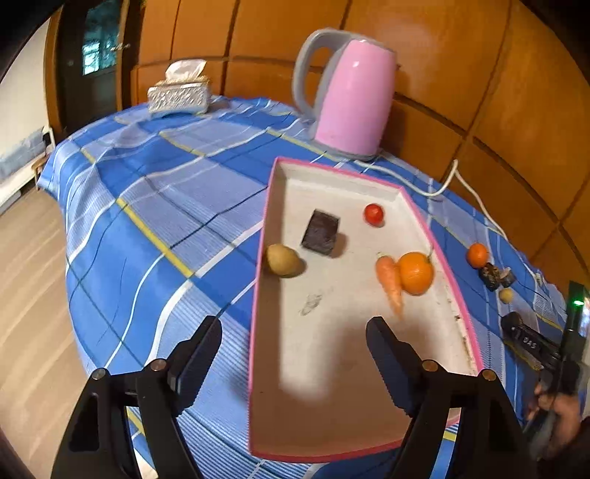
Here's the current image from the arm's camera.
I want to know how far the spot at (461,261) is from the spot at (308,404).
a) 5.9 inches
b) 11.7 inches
b
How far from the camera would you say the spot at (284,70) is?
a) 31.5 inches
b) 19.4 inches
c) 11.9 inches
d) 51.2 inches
b
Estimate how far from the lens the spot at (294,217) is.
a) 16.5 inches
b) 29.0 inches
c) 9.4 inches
c
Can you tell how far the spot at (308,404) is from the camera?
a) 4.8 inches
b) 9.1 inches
a
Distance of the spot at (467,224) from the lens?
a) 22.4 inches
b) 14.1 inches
b
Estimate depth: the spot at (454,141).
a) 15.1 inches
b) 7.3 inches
a
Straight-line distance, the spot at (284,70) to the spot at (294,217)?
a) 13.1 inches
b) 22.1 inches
b
